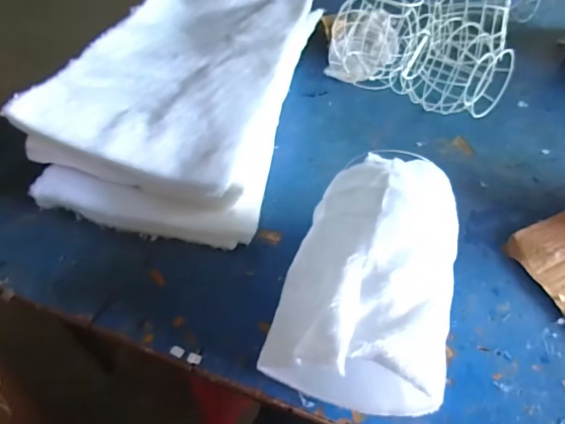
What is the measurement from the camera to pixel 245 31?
61.9cm

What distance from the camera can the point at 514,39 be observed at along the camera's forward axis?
32.99 inches

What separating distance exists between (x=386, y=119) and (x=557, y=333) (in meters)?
0.379

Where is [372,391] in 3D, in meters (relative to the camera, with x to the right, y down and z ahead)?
(0.080, 0.160, 0.375)

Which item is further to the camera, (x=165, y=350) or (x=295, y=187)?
(x=295, y=187)

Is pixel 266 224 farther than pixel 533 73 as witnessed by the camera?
No

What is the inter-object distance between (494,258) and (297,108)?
36.3 centimetres

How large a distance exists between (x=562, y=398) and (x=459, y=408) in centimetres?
10.3

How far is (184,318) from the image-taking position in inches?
17.22

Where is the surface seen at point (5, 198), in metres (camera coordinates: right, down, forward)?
(-0.337, -0.016, 0.524)

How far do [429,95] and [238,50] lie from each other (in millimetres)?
319

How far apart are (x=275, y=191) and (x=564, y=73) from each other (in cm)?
62.9

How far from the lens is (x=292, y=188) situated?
0.558 m

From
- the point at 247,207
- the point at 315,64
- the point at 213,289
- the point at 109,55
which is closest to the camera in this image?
the point at 213,289

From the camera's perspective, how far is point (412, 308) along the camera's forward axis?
1.100 feet

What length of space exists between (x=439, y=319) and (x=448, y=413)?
4.42 inches

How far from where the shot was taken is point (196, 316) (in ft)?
1.443

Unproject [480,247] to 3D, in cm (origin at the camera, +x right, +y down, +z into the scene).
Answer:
(24.2, 4.4, 51.0)

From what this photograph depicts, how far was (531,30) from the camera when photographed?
86.0cm

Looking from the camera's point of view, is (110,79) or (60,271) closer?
(60,271)

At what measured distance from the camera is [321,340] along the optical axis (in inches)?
12.51

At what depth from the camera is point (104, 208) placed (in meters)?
0.505

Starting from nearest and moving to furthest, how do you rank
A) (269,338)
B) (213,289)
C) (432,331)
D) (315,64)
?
(432,331), (269,338), (213,289), (315,64)
